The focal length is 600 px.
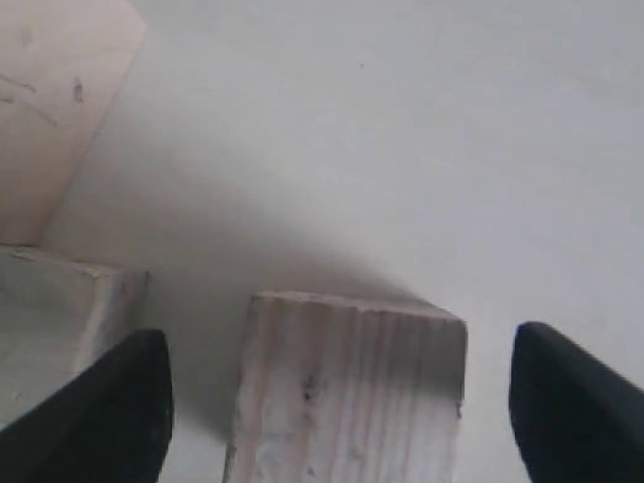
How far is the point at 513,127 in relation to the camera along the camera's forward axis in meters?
0.182

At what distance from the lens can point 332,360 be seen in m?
0.132

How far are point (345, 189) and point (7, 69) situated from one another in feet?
0.308

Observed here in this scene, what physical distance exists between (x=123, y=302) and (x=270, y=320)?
53 millimetres

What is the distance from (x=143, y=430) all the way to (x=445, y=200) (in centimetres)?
11.0

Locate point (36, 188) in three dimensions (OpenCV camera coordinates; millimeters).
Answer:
(-80, -15, 171)

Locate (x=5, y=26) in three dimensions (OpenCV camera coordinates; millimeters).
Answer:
(-69, -47, 131)

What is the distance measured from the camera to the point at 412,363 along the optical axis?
0.131m

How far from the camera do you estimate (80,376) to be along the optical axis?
0.324 ft

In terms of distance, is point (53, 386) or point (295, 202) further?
point (295, 202)

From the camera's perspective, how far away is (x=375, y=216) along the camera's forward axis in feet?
0.599

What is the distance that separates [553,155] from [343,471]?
11.0 cm

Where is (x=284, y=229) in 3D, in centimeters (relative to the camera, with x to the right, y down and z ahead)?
(-1.1, -0.4, 18.4)

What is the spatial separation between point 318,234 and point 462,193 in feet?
0.148

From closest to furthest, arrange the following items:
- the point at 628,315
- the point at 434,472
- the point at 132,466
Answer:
the point at 132,466, the point at 434,472, the point at 628,315

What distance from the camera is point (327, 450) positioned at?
131 mm

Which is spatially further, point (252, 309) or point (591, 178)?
point (591, 178)

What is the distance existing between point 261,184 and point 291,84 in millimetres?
33

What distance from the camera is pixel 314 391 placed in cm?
13.2

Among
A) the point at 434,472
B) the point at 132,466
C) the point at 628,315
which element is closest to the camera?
the point at 132,466

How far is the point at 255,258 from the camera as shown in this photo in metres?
0.184

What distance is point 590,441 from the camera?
0.089 meters

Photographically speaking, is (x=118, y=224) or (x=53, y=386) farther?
(x=118, y=224)
